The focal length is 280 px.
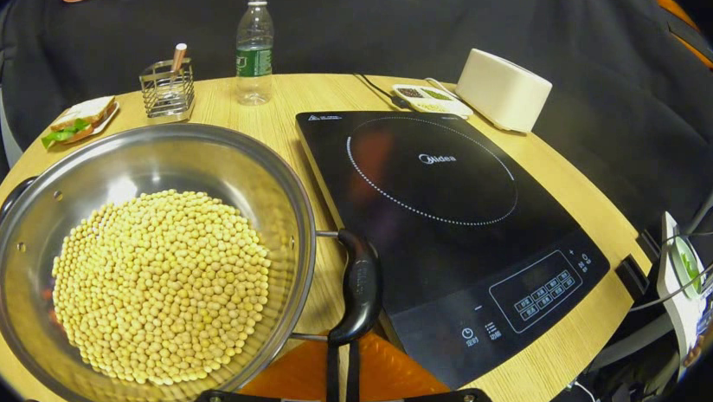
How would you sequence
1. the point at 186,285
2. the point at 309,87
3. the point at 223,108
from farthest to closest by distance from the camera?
the point at 309,87 → the point at 223,108 → the point at 186,285

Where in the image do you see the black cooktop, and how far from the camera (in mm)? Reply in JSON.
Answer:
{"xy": [442, 213], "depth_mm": 233}

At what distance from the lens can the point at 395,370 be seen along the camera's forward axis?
0.09 m

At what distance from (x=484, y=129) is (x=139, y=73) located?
0.87 m

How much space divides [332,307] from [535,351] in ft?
0.66

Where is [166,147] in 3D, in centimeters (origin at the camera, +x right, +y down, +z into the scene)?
(-18.7, -6.0, 22.2)

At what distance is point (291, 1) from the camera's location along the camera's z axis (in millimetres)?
504

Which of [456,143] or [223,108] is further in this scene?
[223,108]

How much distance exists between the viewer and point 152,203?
0.714 feet

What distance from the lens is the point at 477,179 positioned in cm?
28.2

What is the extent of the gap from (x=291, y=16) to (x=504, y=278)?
0.75 m

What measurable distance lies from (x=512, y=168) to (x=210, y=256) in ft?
1.17

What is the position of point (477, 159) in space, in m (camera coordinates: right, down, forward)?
(0.149, -0.057, 0.315)

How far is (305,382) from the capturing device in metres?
0.08

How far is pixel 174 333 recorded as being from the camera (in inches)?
5.71

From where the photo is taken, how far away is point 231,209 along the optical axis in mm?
234

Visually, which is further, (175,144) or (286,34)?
(286,34)

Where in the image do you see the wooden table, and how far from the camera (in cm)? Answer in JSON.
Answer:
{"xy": [548, 169], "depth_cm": 45.0}

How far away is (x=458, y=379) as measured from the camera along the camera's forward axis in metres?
0.13
